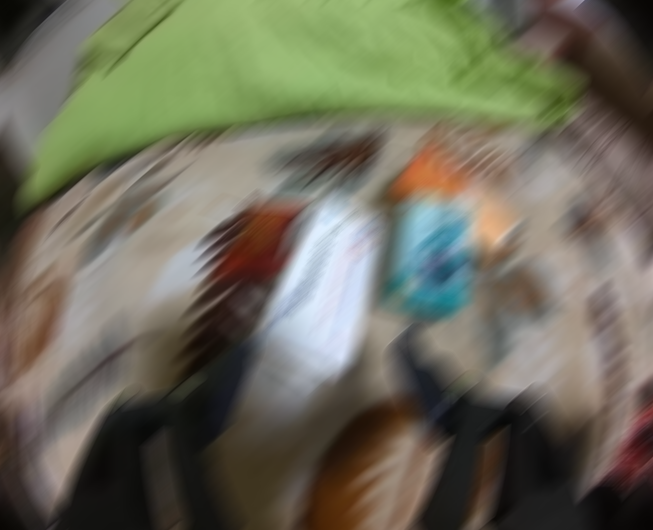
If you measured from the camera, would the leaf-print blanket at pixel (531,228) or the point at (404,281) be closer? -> The point at (404,281).
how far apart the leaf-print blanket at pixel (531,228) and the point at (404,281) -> About 184 millimetres.
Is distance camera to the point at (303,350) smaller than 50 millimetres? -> No.
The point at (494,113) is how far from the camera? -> About 311 millimetres.
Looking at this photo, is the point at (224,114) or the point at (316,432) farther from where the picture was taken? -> The point at (224,114).
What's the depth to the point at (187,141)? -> About 276 millimetres.
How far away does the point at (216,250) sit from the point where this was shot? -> About 180 millimetres.
